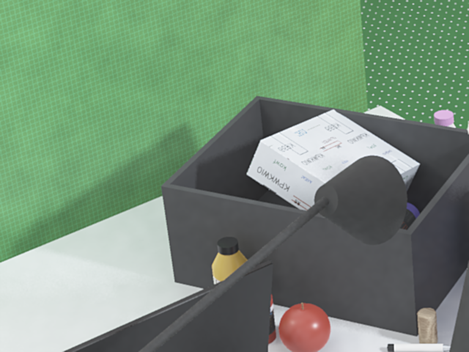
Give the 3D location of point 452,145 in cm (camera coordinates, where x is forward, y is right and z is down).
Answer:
(257.7, 33.0, -4.6)

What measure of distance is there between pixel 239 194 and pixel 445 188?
41.2 cm

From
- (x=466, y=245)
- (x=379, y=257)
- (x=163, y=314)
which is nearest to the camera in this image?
(x=163, y=314)

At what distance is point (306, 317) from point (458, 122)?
2280 millimetres

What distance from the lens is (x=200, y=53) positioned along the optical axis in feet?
9.274

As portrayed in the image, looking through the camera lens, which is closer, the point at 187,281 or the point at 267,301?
the point at 267,301

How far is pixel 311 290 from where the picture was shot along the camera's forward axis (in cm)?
246.1

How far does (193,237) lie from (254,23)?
0.496 metres

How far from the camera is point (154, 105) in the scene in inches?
110.81

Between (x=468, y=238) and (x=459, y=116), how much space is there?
2095mm

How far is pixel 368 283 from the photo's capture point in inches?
94.56

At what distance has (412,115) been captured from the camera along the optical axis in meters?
4.623

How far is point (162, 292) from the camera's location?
257.1 centimetres

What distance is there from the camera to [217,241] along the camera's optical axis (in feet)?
8.222

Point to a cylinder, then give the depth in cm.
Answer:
[427, 326], 236.4 cm

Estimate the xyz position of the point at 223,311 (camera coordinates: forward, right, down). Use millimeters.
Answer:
(2240, -14, 178)

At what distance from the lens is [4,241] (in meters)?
2.750

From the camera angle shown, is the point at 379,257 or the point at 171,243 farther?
the point at 171,243
